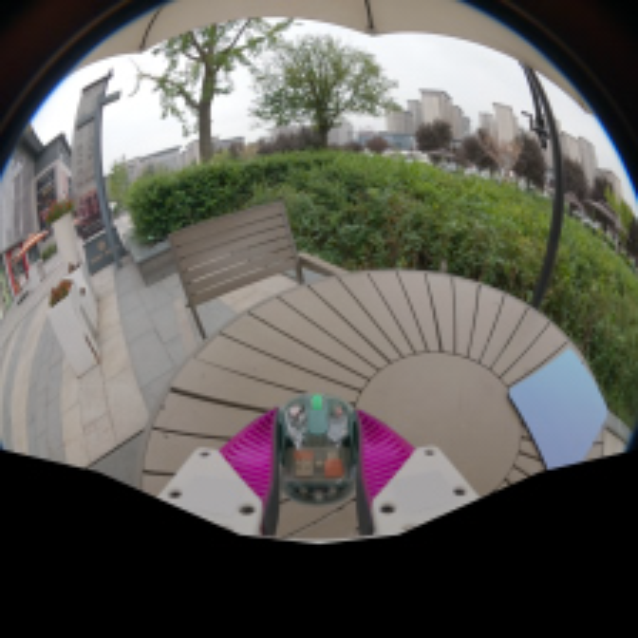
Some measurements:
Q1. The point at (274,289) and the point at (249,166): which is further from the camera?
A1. point at (249,166)

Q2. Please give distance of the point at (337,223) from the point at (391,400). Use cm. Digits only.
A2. 214

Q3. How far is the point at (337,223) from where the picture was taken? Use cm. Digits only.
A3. 220

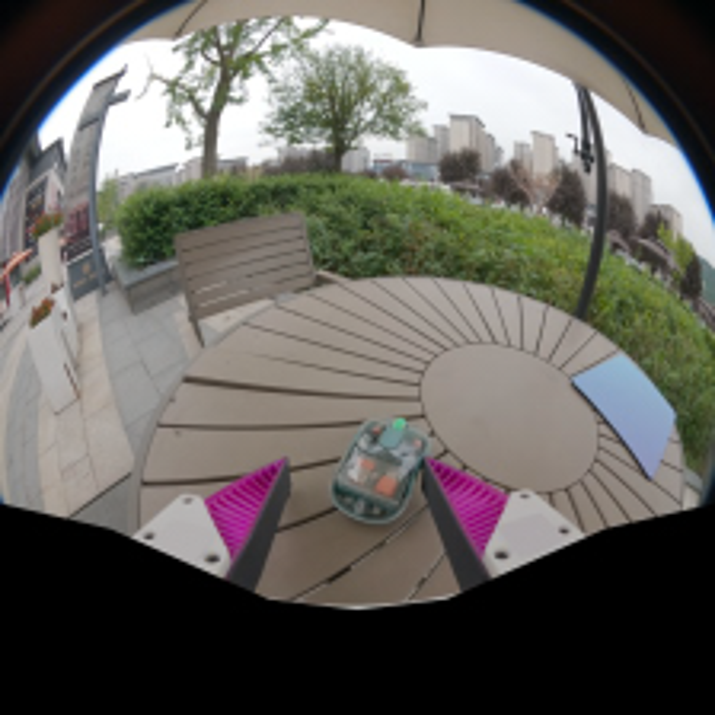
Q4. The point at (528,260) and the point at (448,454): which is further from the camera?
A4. point at (528,260)

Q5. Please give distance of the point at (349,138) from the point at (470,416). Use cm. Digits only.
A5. 647

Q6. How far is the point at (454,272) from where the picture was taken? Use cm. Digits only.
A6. 173

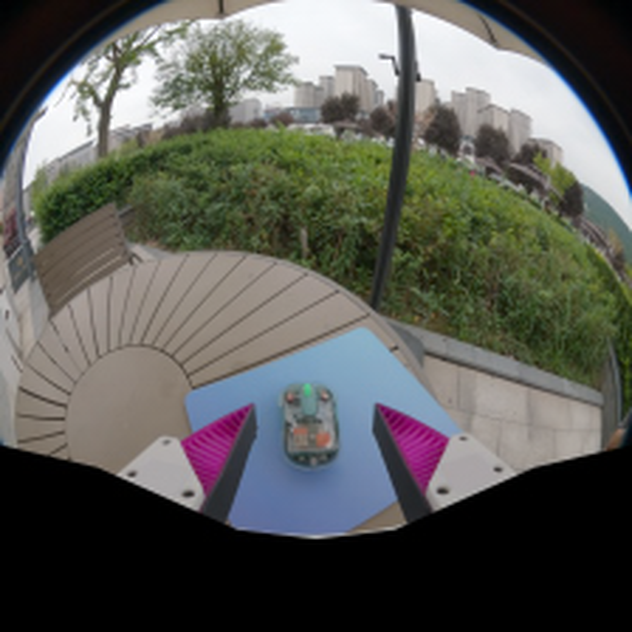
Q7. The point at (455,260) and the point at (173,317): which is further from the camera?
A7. point at (455,260)

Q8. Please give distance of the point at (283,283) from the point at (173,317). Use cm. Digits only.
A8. 20

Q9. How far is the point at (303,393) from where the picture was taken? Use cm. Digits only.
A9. 23

